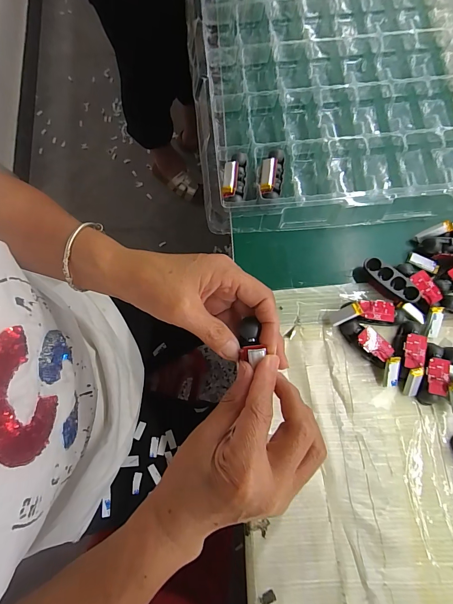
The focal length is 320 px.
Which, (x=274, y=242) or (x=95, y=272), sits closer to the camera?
(x=95, y=272)

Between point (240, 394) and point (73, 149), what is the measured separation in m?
1.36

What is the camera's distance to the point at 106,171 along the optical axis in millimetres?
1236

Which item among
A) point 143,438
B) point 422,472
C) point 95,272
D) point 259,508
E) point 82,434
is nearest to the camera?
point 259,508

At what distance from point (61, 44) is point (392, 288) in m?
1.62

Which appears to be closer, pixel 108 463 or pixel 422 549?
pixel 422 549

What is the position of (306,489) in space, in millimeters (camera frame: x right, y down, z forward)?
(79, 187, 311)

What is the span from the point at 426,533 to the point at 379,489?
0.188 feet

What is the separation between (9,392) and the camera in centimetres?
20.7

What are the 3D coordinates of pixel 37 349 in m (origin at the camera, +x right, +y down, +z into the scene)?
(-0.150, 0.038, 0.242)

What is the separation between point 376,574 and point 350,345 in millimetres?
218

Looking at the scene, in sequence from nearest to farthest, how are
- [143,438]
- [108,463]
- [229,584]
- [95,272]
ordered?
[95,272] → [108,463] → [143,438] → [229,584]

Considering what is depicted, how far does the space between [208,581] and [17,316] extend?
88.0 centimetres

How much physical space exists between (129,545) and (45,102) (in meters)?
1.60

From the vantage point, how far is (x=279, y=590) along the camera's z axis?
29.0 centimetres

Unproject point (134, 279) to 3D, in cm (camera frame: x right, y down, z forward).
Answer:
(-6.8, -1.6, 23.1)

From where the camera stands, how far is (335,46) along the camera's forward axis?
17.33 inches

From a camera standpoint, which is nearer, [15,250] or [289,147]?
[15,250]

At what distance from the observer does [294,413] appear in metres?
0.21

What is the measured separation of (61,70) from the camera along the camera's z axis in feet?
4.23

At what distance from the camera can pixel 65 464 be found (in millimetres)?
255

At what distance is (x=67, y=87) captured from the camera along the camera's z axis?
50.91 inches

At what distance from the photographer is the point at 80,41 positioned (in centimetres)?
145.0
